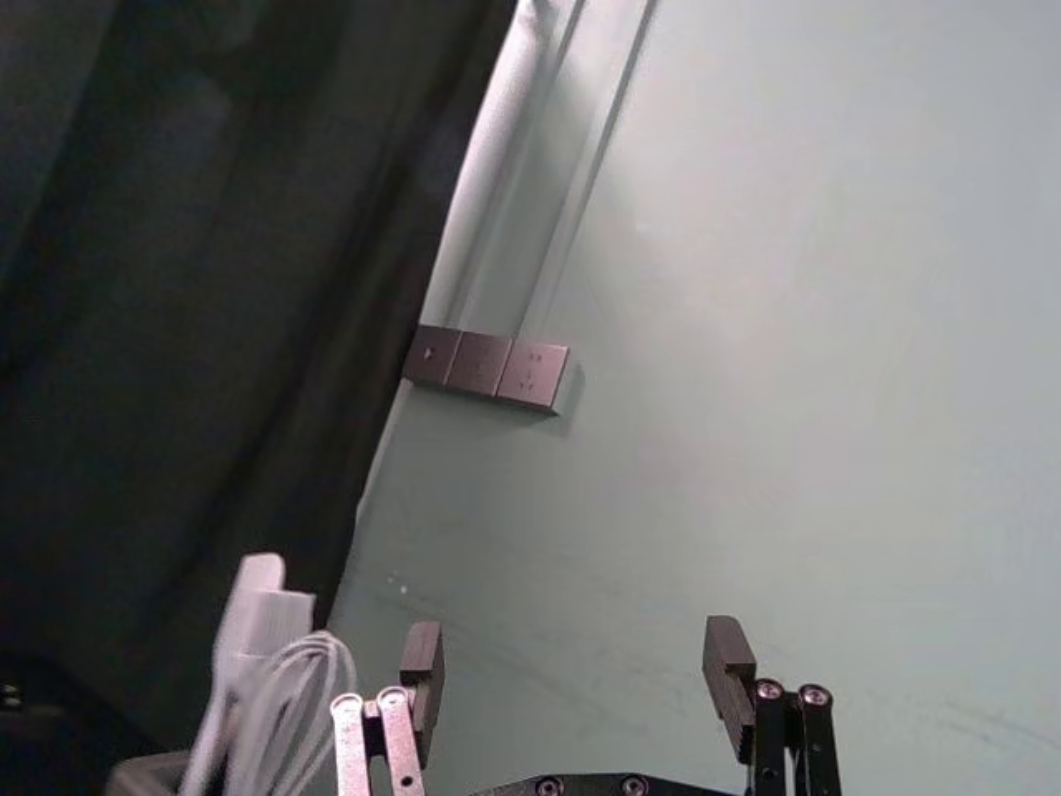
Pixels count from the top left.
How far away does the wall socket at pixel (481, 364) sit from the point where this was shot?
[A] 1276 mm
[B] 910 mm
[B] 910 mm
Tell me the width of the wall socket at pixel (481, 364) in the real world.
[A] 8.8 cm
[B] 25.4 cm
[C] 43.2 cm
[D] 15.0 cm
[A] 8.8 cm
